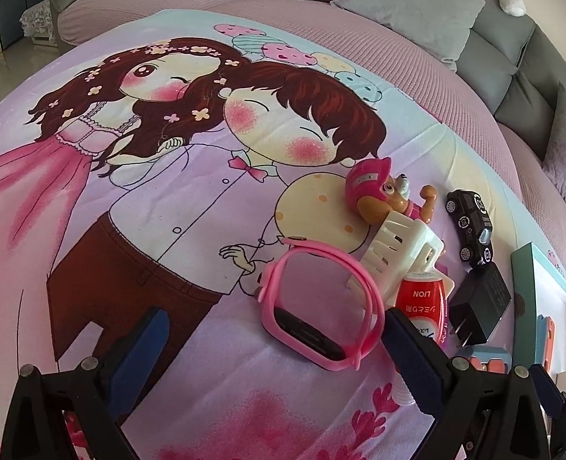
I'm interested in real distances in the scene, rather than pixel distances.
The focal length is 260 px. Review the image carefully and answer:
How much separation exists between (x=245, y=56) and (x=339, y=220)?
0.188 m

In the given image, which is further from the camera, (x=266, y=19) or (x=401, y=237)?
(x=266, y=19)

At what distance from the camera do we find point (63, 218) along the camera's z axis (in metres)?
0.106

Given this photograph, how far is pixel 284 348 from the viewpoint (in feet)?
0.370

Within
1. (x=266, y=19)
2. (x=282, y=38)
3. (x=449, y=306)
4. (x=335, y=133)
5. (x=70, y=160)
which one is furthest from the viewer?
(x=266, y=19)

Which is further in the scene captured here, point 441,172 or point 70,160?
point 441,172

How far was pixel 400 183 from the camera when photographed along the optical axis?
0.459 ft

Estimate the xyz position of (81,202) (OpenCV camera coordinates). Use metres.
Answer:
(-0.117, -0.017, 0.114)

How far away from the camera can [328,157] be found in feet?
0.576

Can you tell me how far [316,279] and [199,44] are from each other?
0.254m

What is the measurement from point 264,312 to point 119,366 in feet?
0.229

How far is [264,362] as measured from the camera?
0.107 meters

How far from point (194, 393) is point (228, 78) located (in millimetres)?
223

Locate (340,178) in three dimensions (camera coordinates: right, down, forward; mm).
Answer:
(40, -36, 171)

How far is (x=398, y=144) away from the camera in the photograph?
0.207 metres

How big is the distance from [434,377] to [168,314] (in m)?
0.112

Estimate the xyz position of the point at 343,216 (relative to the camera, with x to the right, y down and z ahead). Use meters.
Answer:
(0.038, -0.009, 0.160)

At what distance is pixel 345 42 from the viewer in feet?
1.123

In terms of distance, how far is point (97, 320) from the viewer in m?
0.093

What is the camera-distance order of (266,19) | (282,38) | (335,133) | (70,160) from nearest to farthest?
(70,160) → (335,133) → (282,38) → (266,19)

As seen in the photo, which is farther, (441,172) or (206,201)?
(441,172)

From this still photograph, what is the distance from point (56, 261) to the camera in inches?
3.77

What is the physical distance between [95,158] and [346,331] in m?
0.185
